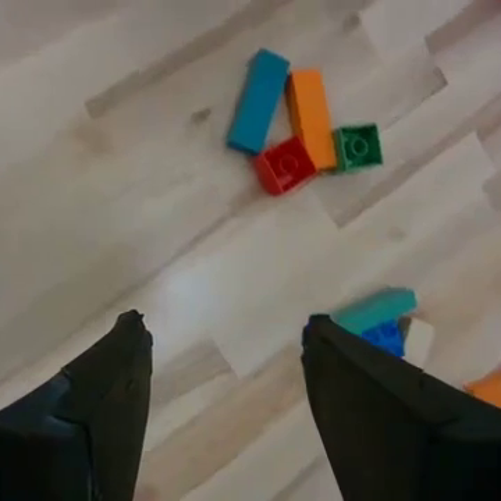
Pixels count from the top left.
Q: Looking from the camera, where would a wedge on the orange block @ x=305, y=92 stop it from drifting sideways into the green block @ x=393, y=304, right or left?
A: Right
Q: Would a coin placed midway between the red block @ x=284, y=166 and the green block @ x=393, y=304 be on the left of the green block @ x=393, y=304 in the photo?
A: Yes
